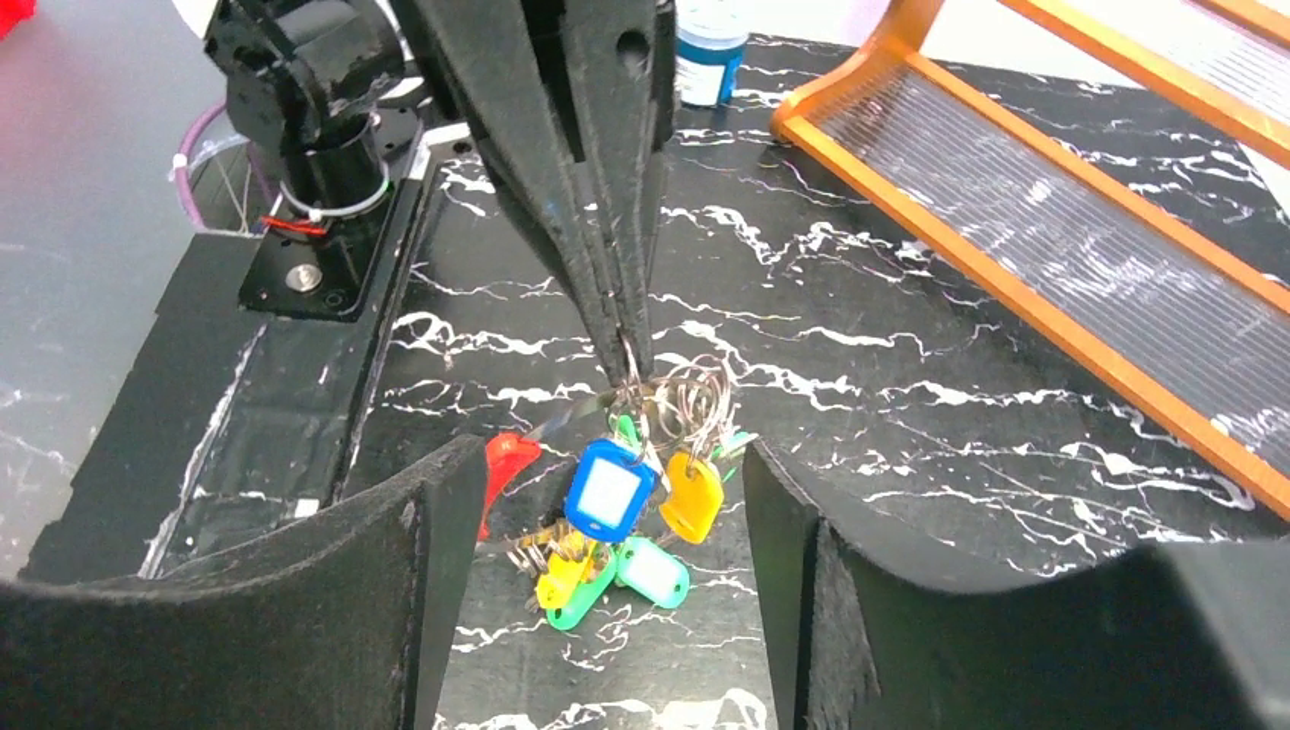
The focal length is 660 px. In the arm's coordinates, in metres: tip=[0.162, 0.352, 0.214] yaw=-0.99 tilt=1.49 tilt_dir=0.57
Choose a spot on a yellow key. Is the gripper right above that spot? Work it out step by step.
Yellow key: at (695, 472)
Going straight down, the gripper lands at: (596, 529)
Offset right in the image ≈ 0.028 m
Offset up in the image ≈ 0.016 m
Image right, in the arm's axes = (cos(yaw), sin(yaw)) = (cos(-0.99), sin(-0.99)) = (0.549, -0.836)
Image up, in the arm's axes = (-sin(yaw), cos(yaw)) = (0.836, 0.549)
Move = offset right × image right + offset up × image up = 0.028 × (0.549, -0.836) + 0.016 × (0.836, 0.549) = (0.029, -0.015) m
Goal = tip + move = (0.162, 0.352) + (0.029, -0.015) = (0.191, 0.337) m
Length of the move = √(0.029² + (-0.015)²) = 0.033 m
Lined up (within 0.02 m)? 0.033 ≥ 0.02, so no
